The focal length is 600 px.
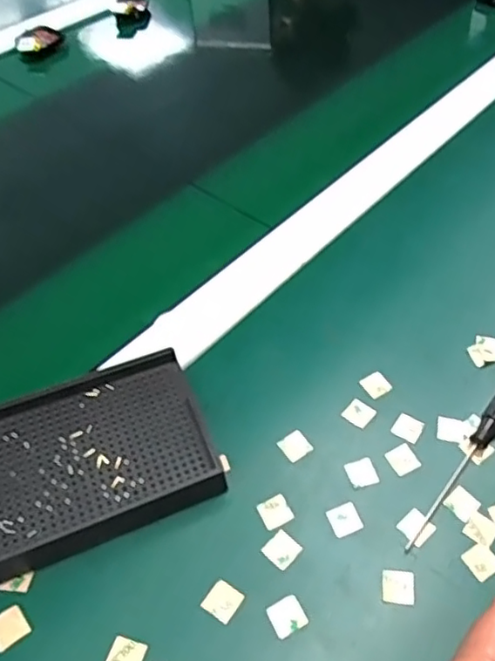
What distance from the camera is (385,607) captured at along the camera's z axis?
0.928 ft

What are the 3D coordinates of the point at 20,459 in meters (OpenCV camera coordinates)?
(-0.119, 0.069, 0.336)

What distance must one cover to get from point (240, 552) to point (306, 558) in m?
0.034

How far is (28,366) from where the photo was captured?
411mm

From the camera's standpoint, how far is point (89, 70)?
718 mm

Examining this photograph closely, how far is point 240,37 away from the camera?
0.994 m

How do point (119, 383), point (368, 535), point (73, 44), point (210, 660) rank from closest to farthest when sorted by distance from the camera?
point (210, 660) < point (368, 535) < point (119, 383) < point (73, 44)

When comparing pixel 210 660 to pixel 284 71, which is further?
pixel 284 71

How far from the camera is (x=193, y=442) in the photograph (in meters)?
0.334

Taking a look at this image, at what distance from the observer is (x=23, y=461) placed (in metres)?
0.335

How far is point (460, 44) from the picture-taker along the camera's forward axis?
0.719m

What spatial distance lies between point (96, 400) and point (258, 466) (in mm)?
100

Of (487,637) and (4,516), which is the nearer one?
(487,637)

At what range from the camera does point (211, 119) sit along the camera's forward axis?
152.1 cm

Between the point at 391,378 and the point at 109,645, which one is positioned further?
the point at 391,378

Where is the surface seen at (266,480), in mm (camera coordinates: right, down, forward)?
(11, 84, 330)

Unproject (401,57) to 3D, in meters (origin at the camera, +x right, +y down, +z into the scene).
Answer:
(0.182, -0.320, 0.696)

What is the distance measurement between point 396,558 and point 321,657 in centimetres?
6.0

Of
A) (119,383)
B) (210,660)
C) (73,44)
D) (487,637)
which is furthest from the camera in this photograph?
(73,44)

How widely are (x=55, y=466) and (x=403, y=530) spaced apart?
0.614 ft

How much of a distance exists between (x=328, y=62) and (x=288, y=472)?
1259 mm

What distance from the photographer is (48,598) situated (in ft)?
0.989

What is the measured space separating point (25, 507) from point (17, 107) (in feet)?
1.544
